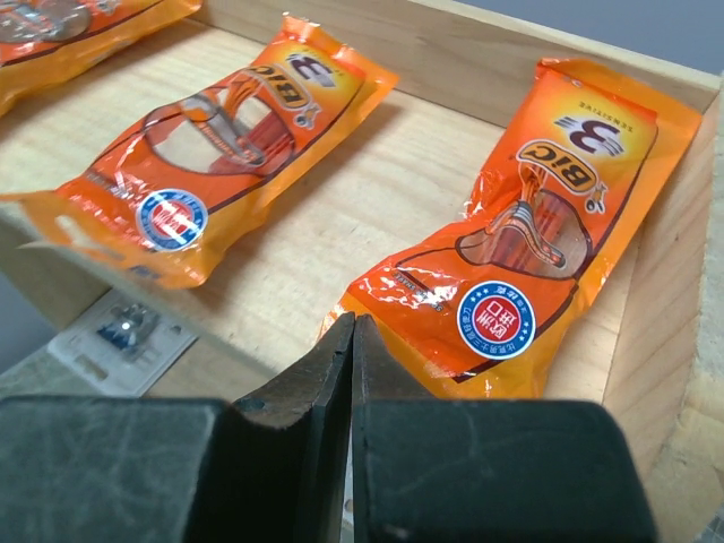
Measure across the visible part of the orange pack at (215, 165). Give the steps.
Real size ≈ 6.0 cm
Edge pixels: (175, 101), (254, 227)
Size in pixels = sqrt((254 - 175)^2 + (227 - 101)^2) = 149 px
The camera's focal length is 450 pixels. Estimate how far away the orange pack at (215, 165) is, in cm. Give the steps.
Distance from the camera = focal length * real size / size in pixels = 450 * 6.0 / 149 = 18.1 cm
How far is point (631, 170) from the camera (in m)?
0.178
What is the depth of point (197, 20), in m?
0.307
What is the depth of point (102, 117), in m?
0.237
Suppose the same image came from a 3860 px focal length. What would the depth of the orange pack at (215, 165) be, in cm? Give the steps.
Distance from the camera = focal length * real size / size in pixels = 3860 * 6.0 / 149 = 155.4 cm
